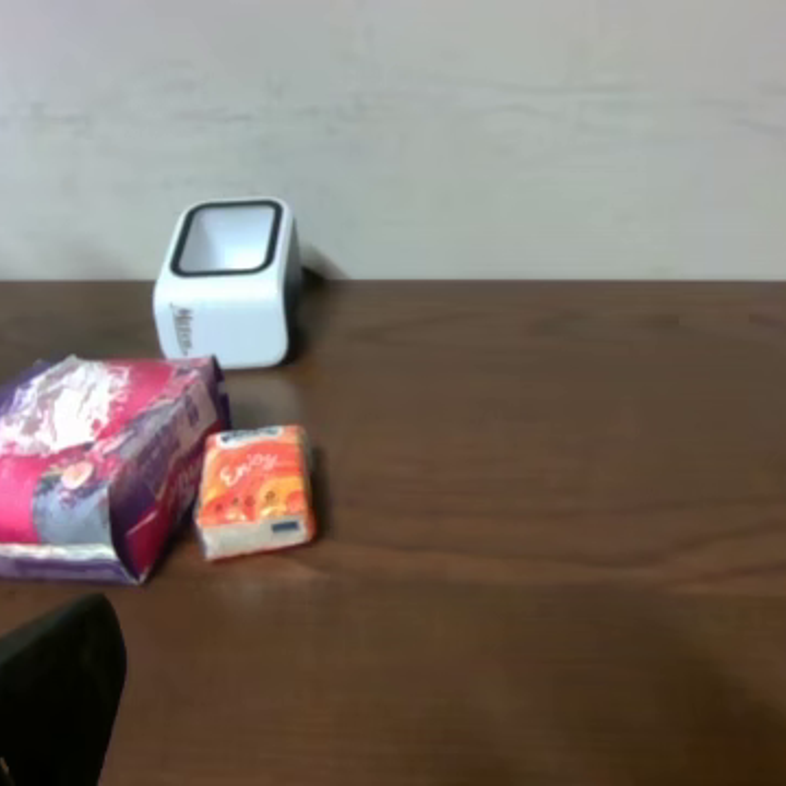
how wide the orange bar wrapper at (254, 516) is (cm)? About 5.1 centimetres.
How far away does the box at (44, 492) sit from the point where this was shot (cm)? About 29.9 centimetres.
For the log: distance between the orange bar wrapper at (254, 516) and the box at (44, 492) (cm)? About 8.7 centimetres.
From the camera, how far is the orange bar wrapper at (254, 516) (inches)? About 12.7 inches.
